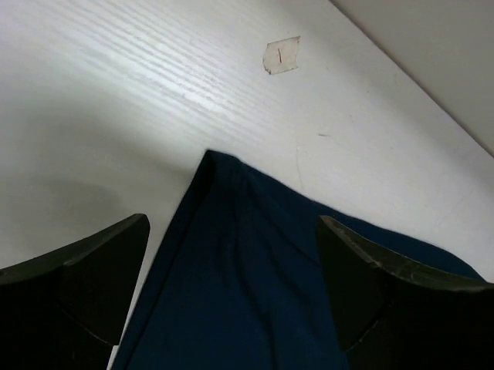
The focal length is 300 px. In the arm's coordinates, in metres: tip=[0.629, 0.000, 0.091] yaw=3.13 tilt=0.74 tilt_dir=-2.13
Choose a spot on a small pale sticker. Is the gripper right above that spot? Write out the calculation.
Small pale sticker: pixel (282, 56)
Spot straight below the gripper: (189, 186)
Offset right in the image ≈ 0.069 m
Offset up in the image ≈ 0.089 m
Image right, in the arm's axes = (cos(yaw), sin(yaw)) = (cos(3.13), sin(3.13)) = (-1.000, 0.012)
Image up, in the arm's axes = (-sin(yaw), cos(yaw)) = (-0.012, -1.000)
Move = offset right · image right + offset up · image up = 0.069 · (-1.000, 0.012) + 0.089 · (-0.012, -1.000) = (-0.070, -0.088) m
New position = tip + move = (0.629, 0.000) + (-0.070, -0.088) = (0.559, -0.088) m
Distance to move = √((-0.070)² + (-0.088)²) = 0.112 m
Lined up (within 0.02 m)? 0.112 ≥ 0.02, so no
